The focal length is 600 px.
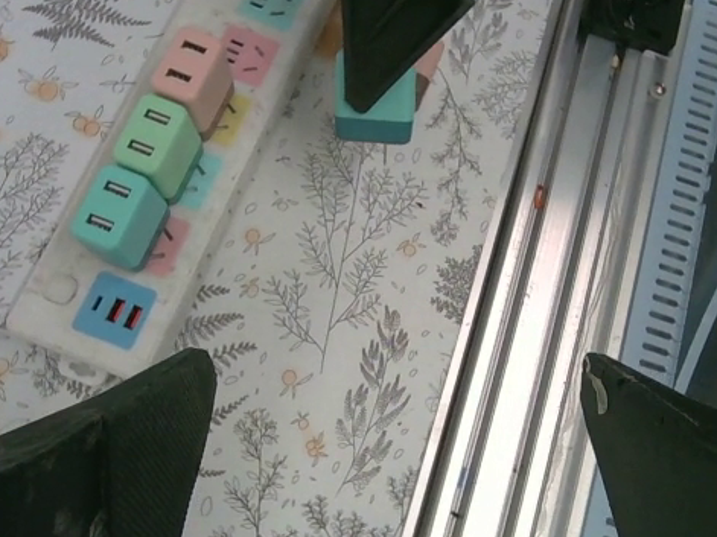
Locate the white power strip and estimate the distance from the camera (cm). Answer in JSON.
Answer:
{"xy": [49, 292], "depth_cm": 32.1}

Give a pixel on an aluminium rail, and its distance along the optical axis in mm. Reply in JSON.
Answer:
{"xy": [518, 379], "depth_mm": 360}

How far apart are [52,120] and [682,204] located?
413 mm

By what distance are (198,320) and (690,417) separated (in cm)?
30.0

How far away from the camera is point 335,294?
364 mm

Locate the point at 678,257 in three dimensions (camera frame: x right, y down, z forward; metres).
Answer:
(0.214, -0.007, 0.387)

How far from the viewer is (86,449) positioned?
0.299 ft

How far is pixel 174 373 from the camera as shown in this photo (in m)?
0.128

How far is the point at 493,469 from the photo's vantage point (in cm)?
34.6

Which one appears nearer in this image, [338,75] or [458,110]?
[338,75]

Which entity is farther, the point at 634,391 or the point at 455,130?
the point at 455,130

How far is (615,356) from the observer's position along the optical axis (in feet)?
1.201

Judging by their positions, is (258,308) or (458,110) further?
(458,110)

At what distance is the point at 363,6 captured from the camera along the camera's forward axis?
276 millimetres

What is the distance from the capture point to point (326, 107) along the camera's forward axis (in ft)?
1.295

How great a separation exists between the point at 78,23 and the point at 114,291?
0.626 ft

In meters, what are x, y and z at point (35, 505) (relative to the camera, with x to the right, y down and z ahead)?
(-0.042, 0.031, 0.079)

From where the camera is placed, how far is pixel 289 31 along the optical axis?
1.219ft

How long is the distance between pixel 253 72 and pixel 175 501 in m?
0.291
